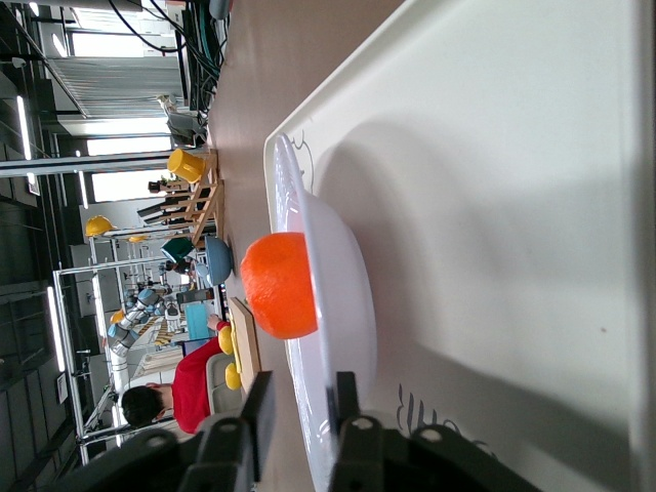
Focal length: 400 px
| the point at x=281, y=310 distance from viewpoint | 0.224 metres |
| depth to the point at x=139, y=155 | 1.293 metres |
| depth reading for the point at x=341, y=194 | 0.269 metres |
| depth to the point at x=287, y=242 | 0.234 metres |
| farthest of the point at x=291, y=431 and the point at x=614, y=100 | the point at x=291, y=431 |
